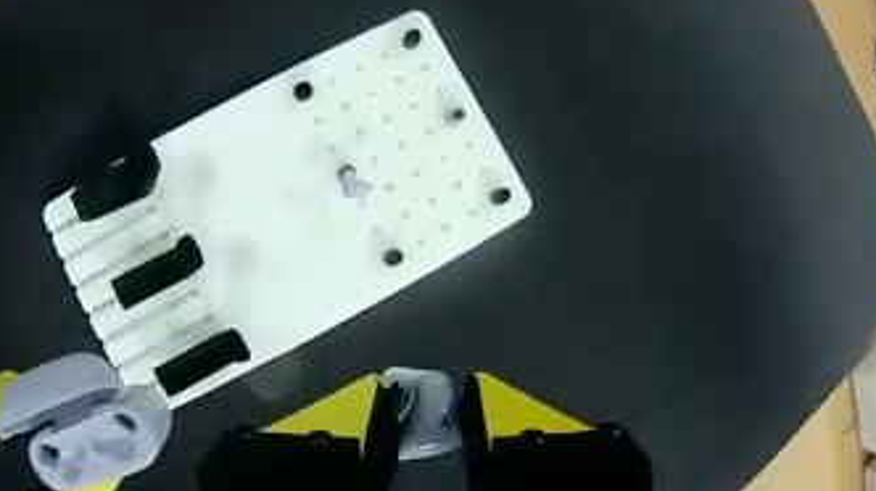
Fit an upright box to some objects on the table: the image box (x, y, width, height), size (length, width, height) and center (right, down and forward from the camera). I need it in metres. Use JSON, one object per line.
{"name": "white pegboard tray", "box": [45, 11, 488, 396], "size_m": [0.298, 0.161, 0.021], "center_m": [-0.100, -0.017, 0.336]}

